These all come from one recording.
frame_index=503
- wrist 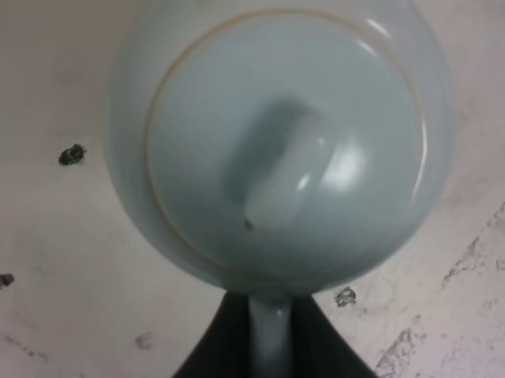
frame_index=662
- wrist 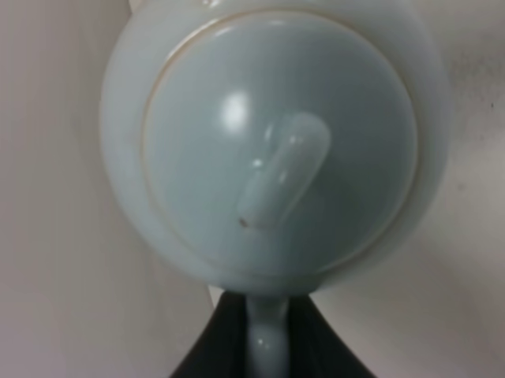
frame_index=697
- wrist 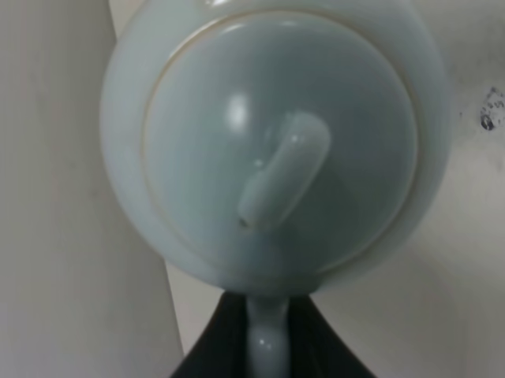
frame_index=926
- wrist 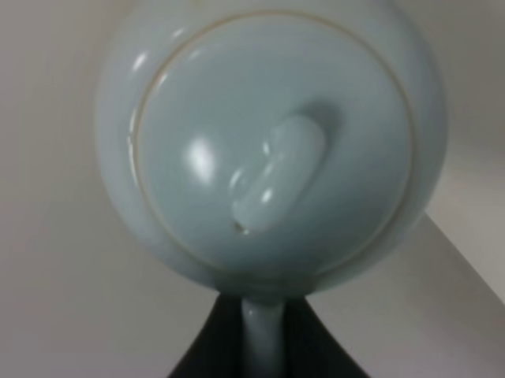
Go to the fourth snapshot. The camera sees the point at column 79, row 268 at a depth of 29.9 centimeters.
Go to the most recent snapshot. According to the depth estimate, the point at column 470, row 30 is 18.2 centimeters from the camera.
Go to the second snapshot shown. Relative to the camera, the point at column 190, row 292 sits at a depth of 30.2 centimeters.
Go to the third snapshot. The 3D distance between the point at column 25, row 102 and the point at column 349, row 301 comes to 21.3 centimeters.
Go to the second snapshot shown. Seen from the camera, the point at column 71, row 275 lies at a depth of 28.8 centimeters.
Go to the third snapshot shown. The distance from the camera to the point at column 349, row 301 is 20.8 centimeters.
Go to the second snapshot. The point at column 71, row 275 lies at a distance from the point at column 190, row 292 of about 7.2 centimeters.
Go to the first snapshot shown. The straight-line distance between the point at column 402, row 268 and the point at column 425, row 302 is 2.2 centimeters.
